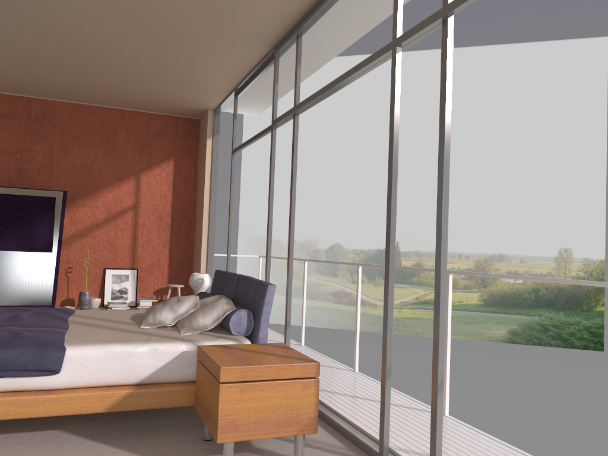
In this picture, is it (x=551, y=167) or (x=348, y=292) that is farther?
(x=348, y=292)

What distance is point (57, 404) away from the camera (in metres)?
3.01

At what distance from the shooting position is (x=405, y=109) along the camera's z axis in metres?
23.7

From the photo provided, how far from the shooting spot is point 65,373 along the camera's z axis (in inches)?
121

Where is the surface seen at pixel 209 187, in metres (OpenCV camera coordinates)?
(-1.36, -0.58, 7.56)

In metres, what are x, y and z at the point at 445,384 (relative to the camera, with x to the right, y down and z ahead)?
(0.98, 1.09, 3.67)

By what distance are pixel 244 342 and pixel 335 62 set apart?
23003 mm

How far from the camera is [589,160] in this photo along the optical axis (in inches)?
840

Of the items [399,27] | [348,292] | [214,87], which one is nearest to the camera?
[399,27]

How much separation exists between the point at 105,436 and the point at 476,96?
887 inches

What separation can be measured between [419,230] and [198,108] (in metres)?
17.1

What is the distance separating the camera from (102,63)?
5806 mm

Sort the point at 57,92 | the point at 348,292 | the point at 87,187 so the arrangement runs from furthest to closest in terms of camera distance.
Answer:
the point at 348,292 > the point at 87,187 > the point at 57,92

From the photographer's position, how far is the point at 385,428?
2.94 m

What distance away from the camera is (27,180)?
7202mm

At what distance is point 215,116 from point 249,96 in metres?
0.93

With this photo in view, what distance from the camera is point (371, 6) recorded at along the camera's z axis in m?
4.23

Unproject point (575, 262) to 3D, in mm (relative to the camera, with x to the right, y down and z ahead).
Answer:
(10966, 1381, 21303)

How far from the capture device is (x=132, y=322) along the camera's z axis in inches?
161

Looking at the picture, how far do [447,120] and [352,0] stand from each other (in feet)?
6.51

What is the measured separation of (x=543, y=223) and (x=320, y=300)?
33.3ft

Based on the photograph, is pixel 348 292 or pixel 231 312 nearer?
pixel 231 312

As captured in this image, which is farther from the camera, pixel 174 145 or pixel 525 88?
pixel 525 88
